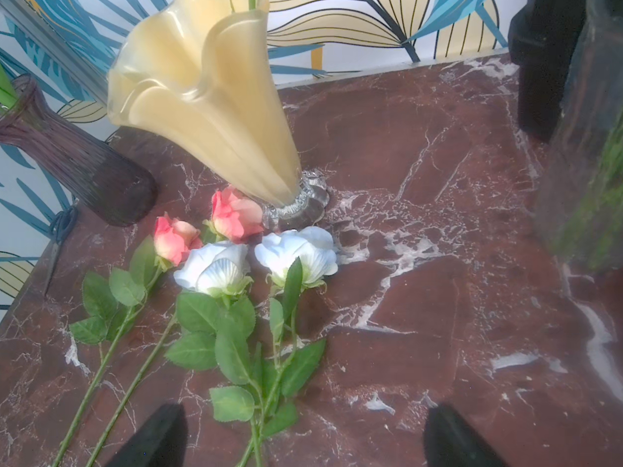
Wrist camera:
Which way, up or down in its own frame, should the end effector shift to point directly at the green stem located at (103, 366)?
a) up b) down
b) down
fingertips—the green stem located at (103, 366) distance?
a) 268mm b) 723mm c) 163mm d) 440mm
d) 440mm
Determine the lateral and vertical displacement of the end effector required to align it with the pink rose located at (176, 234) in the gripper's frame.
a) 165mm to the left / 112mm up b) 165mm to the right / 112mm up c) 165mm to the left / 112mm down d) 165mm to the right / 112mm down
c) 165mm to the left / 112mm down
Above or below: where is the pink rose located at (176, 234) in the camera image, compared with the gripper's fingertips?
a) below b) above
b) above
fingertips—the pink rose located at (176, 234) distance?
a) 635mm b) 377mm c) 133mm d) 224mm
b) 377mm
